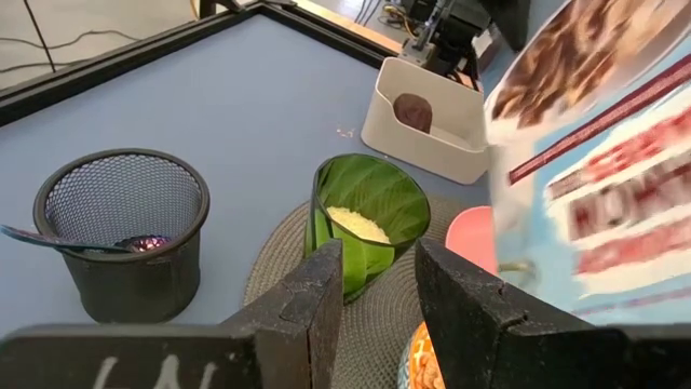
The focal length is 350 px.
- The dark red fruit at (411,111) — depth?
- It's about 48.2 cm away.
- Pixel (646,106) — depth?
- It's about 16.8 cm away.
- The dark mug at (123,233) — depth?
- It's about 25.6 cm away.
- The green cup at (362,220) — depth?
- It's about 31.4 cm away.
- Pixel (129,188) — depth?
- It's about 23.8 cm away.
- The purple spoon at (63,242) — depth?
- It's about 17.2 cm away.
